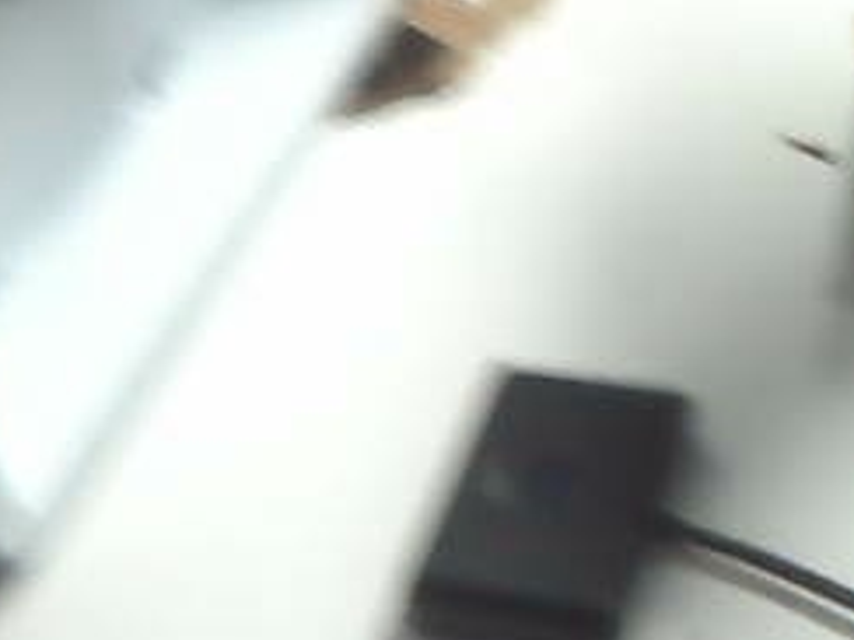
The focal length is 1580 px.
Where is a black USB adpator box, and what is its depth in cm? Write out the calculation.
Position in the image: (544, 540)
Edge pixels: (460, 479), (645, 554)
Apparent size = sqrt((645 - 460)**2 + (554 - 479)**2) = 200 px
Physical size ~ 4.5 cm
Distance = focal length * physical size / apparent size = 1580 * 4.5 / 200 = 35.5 cm
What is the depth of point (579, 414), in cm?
36.4
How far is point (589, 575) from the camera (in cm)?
33.9
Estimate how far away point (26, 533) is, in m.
0.372
